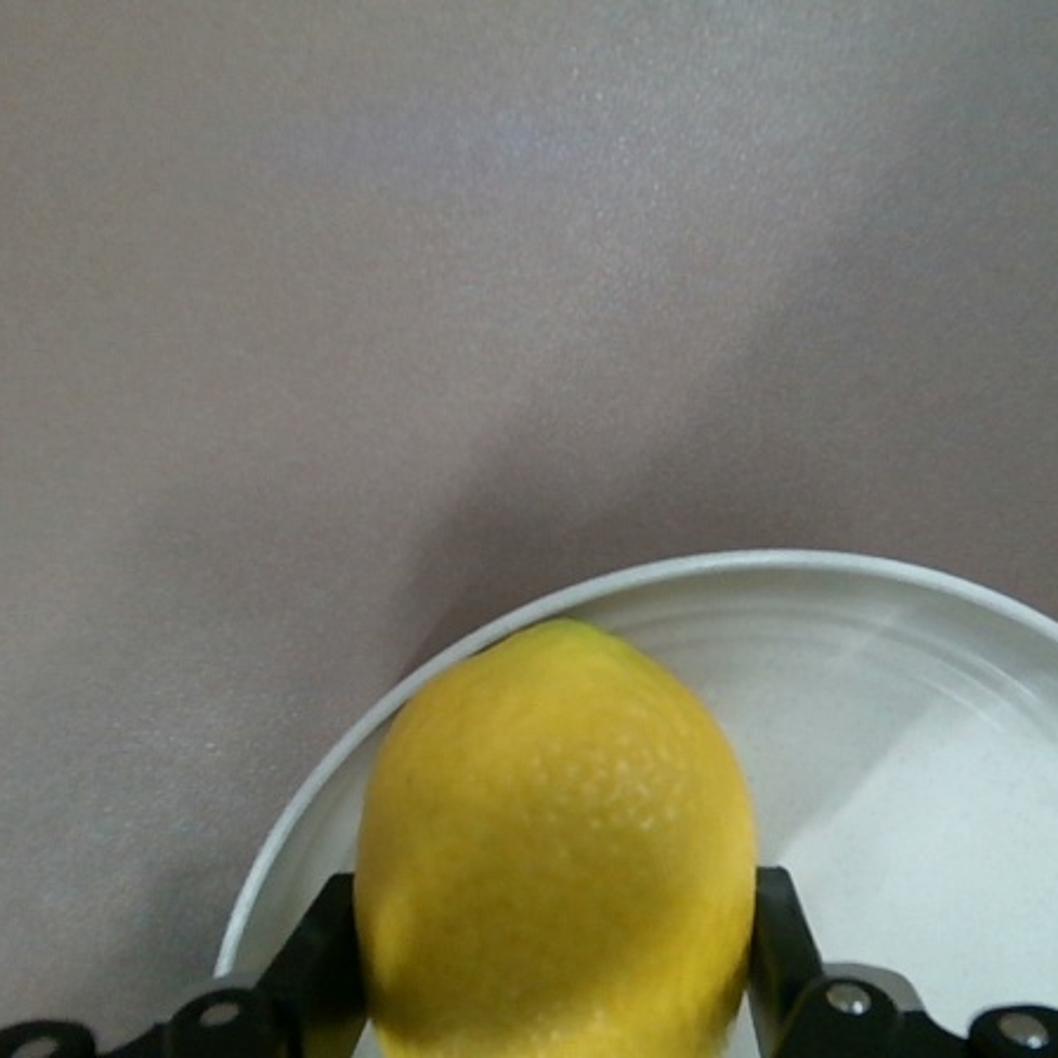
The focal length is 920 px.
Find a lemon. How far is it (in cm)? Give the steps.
Pixel: (558, 837)
Opposite edges: (357, 876), (752, 876)
Span in pixels = 752 - 357 = 395 px
Physical span ≈ 5.9 cm
Distance from the camera = focal length × physical span / span in pixels = 920 × 5.9 / 395 = 13.7 cm
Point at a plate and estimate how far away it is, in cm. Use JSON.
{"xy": [995, 820], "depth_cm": 18.6}
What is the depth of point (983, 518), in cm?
18.4
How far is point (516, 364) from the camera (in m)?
0.17
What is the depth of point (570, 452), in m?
0.18
